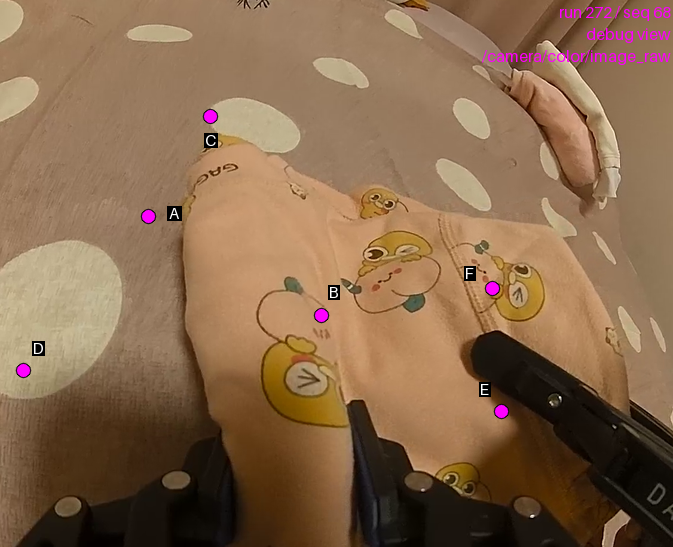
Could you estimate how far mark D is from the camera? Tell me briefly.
8.8 centimetres.
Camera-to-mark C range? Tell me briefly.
The camera is 22.3 centimetres from mark C.
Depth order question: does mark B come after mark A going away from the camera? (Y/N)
N
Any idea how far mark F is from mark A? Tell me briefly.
Best guess: 15.3 centimetres.
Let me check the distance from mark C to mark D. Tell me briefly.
That's roughly 19.5 centimetres.
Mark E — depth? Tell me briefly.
I'd estimate 12.2 centimetres.
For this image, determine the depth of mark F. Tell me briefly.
13.8 centimetres or so.
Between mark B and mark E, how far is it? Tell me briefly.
I'd say 7.8 centimetres.
